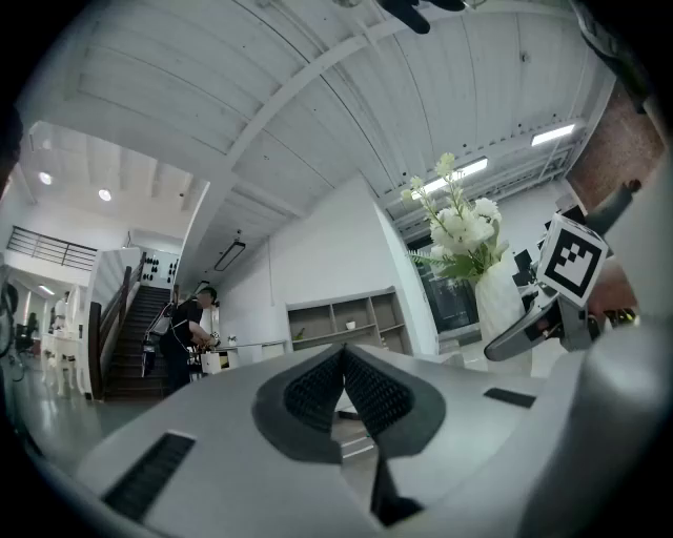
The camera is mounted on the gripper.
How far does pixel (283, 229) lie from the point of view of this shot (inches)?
I'd say 102.4 in.
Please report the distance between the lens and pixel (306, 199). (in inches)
Somewhere near 86.5 in.
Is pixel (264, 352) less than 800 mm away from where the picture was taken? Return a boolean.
false
